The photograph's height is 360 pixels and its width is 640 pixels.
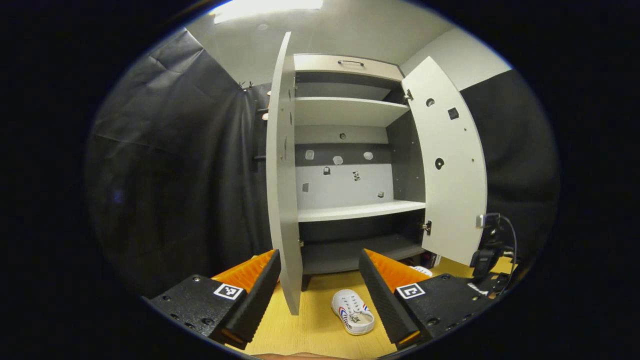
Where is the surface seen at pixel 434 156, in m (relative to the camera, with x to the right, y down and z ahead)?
(0.403, -0.103, 0.452)

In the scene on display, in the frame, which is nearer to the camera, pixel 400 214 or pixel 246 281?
pixel 246 281

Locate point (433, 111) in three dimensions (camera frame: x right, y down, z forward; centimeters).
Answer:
(40.1, -28.1, 40.4)

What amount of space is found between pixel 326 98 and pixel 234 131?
2.350 ft

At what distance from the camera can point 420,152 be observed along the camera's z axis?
1.774 feet

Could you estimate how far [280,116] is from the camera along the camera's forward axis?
0.231 meters

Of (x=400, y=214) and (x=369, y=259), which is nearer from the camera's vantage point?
(x=369, y=259)

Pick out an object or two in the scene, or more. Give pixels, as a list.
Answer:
- white shoe (352, 311)
- cable (515, 242)

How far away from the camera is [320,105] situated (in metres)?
0.571

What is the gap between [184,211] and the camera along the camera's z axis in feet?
1.482

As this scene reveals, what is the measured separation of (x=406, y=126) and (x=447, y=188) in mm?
379

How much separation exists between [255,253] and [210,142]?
0.801 m

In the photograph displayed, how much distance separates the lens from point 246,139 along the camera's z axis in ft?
3.177

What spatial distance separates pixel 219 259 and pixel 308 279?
499 mm

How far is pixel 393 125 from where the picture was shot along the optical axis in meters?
0.723

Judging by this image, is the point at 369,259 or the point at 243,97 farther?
the point at 243,97

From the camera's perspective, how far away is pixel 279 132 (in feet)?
0.748

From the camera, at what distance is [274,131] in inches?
8.15
